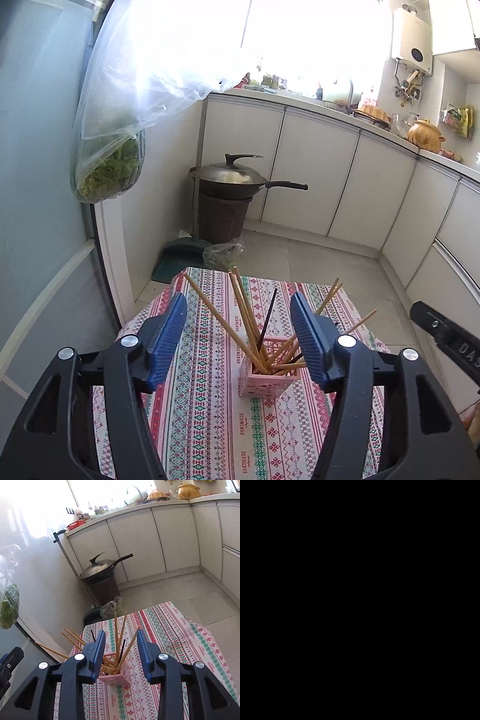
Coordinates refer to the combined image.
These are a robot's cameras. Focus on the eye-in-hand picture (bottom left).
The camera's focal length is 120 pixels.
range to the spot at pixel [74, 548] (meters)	1.045
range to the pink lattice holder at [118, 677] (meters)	0.265
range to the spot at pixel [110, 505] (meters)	1.239
